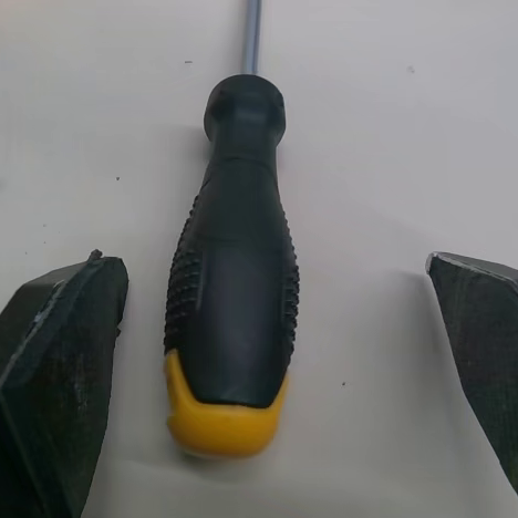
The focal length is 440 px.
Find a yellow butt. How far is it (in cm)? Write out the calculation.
Pixel: (226, 430)
Edge pixels: (169, 398), (277, 424)
Size in the image = √((277 - 169)² + (424 - 398)²) = 111 px
Actual size ≈ 1.9 cm
Depth = focal length · actual size / size in the image = 440 · 1.9 / 111 = 7.5 cm
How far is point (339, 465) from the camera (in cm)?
8.6
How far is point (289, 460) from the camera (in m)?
0.086
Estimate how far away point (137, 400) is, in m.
0.088
